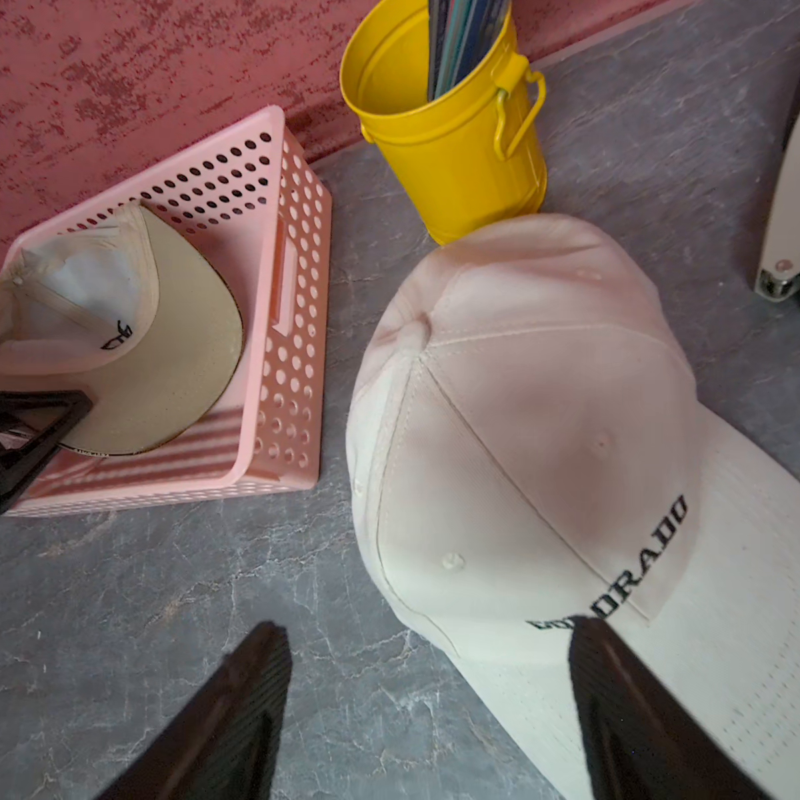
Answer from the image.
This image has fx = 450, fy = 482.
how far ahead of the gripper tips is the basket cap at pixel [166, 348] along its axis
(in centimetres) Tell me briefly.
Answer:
Estimated 28.1 cm.
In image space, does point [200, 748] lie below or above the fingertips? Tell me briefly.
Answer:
In the camera image, point [200, 748] is below the fingertips.
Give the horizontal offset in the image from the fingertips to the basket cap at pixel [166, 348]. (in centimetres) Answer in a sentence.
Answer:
My estimate is 21.4 cm to the left.
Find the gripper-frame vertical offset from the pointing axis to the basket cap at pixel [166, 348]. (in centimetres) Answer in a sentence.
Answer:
Go 4.8 cm down.
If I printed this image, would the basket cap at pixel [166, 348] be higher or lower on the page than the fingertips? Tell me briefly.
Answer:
In the image, the basket cap at pixel [166, 348] appears higher than the fingertips.
